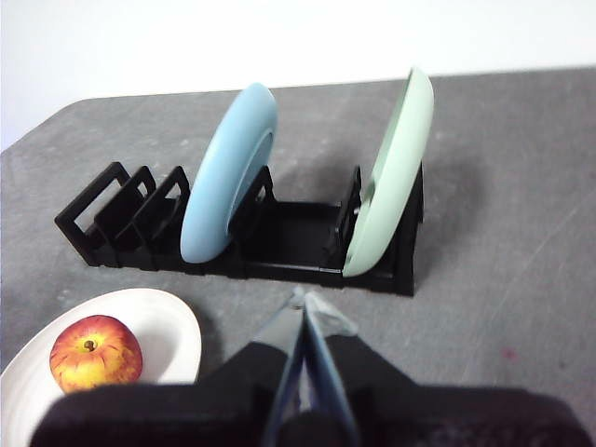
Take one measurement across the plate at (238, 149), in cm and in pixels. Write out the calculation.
True span ≈ 18.2 cm
Opposite edges: (187, 261), (268, 89)
Span in pixels = sqrt((268 - 187)^2 + (261 - 89)^2) = 190 px
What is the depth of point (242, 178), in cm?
38.8
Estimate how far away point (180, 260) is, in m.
0.482
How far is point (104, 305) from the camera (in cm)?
44.6
